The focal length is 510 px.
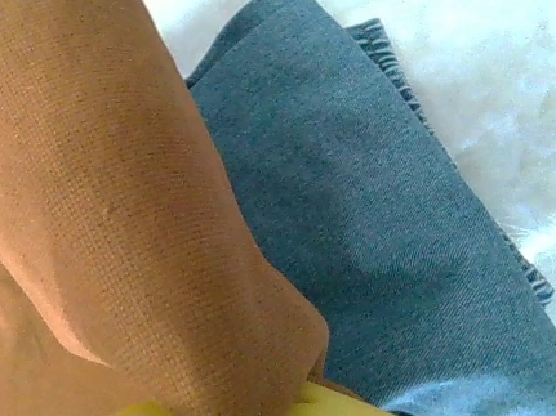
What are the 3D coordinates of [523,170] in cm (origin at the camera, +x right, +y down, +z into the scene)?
(12.3, -1.9, 26.6)

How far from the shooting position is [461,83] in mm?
274

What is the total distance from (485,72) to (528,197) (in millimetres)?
68

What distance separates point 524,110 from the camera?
0.27 meters

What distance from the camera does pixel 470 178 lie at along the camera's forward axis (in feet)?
0.89

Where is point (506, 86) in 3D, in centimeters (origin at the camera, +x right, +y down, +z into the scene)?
(11.6, -6.2, 26.9)

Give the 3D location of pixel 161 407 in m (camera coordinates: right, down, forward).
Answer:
(-0.017, 0.029, 0.072)

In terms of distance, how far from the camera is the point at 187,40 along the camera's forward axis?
31.5cm

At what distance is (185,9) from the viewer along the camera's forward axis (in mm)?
314

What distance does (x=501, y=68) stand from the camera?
0.27 m

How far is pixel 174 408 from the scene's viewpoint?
0.07m

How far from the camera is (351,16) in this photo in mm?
289

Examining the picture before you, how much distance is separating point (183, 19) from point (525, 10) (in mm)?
191

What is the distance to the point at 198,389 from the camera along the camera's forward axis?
6.9cm
